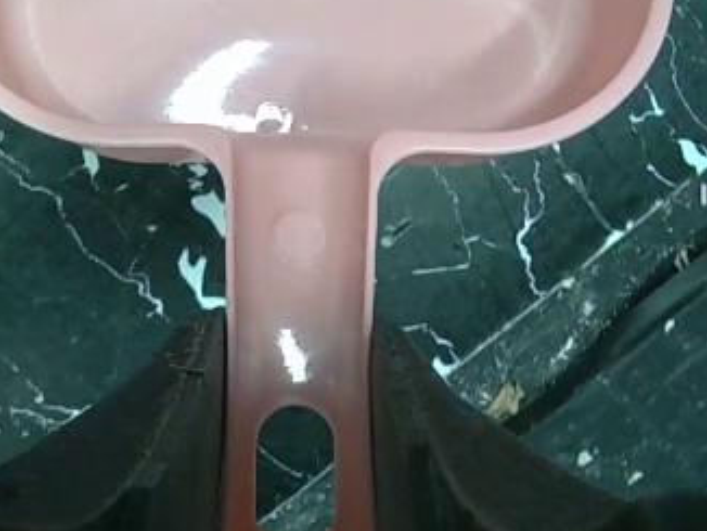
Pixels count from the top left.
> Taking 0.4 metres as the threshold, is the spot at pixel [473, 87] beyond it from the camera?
no
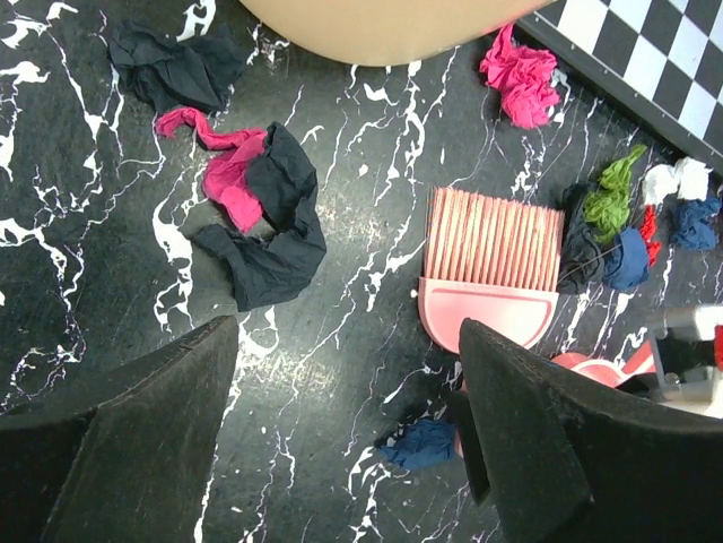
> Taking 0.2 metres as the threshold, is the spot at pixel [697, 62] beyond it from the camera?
yes
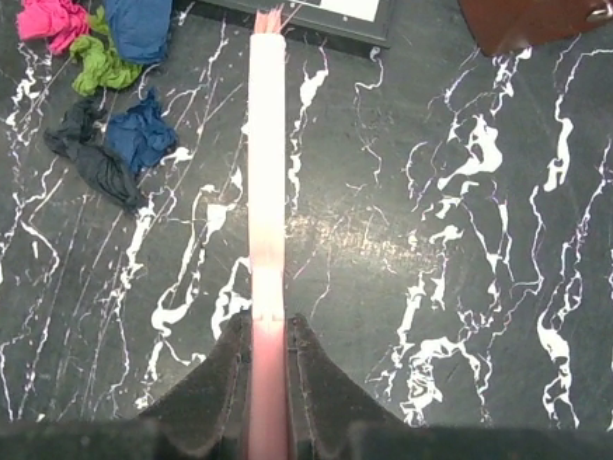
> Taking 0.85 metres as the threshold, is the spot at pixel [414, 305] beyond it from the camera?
no
